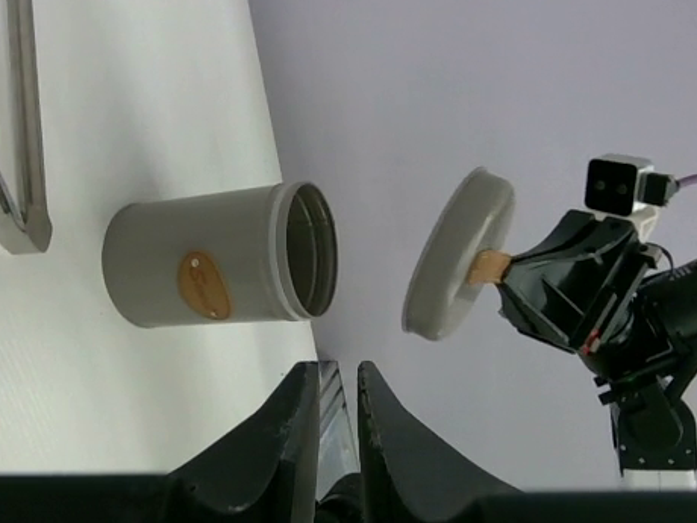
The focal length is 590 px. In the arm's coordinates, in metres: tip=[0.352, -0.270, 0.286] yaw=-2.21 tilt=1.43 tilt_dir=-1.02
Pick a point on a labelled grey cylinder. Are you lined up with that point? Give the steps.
Labelled grey cylinder: at (237, 253)
Going straight down, the gripper lands: left of the image
Error right in the image ~ 0.194 m
Error up in the image ~ 0.127 m
Image right, in the arm's axes = (cos(yaw), sin(yaw)) = (cos(-2.21), sin(-2.21)) = (-0.597, -0.803)
Image up, in the arm's axes = (-sin(yaw), cos(yaw)) = (0.803, -0.597)
Move = error right * image right + error up * image up = 0.194 * (-0.597, -0.803) + 0.127 * (0.803, -0.597) = (-0.014, -0.232) m
Target = tip + move = (0.352, -0.270) + (-0.014, -0.232) = (0.338, -0.502) m
Length of the move = sqrt((-0.014)**2 + (-0.232)**2) = 0.232 m
Lined up (within 0.02 m)? 0.232 >= 0.02, so no
